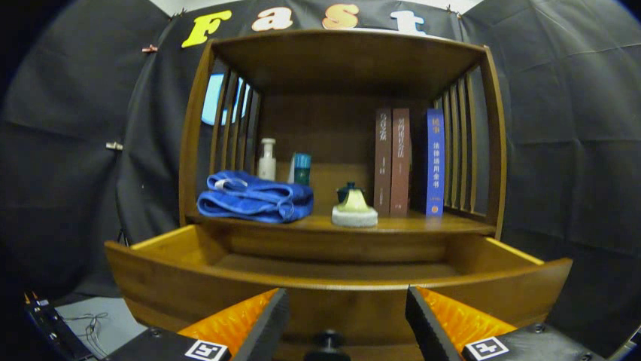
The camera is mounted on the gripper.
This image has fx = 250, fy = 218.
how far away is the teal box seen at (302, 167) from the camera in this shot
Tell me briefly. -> The depth is 576mm.
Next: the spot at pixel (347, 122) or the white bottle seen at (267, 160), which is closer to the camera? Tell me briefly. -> the white bottle seen at (267, 160)
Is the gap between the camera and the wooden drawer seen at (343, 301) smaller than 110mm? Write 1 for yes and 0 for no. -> 0
